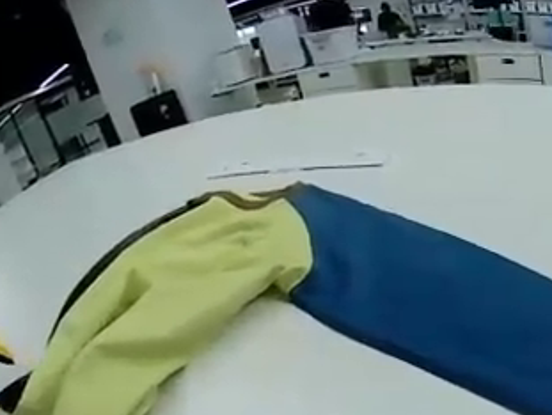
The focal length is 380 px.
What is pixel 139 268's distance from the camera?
12.43 inches

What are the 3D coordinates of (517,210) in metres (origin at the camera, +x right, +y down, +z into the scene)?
(0.222, -0.007, 0.295)

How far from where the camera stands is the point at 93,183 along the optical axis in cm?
96.7

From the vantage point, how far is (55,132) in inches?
189.76

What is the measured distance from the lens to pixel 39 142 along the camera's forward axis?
15.793ft

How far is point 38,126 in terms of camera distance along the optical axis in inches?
189.10

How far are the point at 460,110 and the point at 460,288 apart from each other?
51.7 centimetres

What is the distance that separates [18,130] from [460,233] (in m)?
6.12

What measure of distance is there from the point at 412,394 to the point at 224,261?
0.702 feet

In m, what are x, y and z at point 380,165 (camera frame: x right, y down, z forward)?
(0.134, -0.056, 0.468)

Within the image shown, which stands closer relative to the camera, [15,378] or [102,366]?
[102,366]

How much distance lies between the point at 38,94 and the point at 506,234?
6.19 metres

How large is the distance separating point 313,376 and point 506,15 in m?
5.80

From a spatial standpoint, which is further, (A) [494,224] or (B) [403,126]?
(B) [403,126]

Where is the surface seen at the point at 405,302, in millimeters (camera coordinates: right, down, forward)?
(87, 60, 233)

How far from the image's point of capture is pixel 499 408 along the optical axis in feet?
0.47

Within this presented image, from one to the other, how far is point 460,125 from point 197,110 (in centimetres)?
251.0

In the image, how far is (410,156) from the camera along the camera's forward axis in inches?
18.55

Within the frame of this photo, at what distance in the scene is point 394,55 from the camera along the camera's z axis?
2.17 metres

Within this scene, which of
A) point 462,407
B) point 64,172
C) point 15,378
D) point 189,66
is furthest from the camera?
point 189,66

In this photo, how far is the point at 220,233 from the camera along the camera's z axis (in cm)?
39.4

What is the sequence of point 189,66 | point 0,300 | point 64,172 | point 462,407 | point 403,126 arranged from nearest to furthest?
point 462,407
point 0,300
point 403,126
point 64,172
point 189,66

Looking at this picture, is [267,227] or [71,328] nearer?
[71,328]
